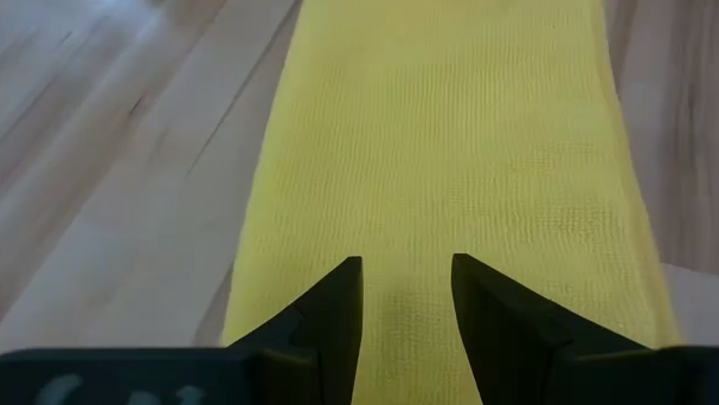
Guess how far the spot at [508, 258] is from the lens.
The spot at [508, 258] sits 5 inches from the camera.
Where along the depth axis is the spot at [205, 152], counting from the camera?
From the lens, the spot at [205, 152] is about 7 inches away.
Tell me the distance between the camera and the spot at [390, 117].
The spot at [390, 117] has a depth from the camera of 6 inches.
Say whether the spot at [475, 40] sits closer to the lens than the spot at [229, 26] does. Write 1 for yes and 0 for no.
1
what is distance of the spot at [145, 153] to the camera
The camera is separated from the spot at [145, 153] by 8 inches.
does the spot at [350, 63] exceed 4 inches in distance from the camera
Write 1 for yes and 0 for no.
1
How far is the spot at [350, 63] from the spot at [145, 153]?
The distance of the spot at [350, 63] from the spot at [145, 153] is about 4 inches.
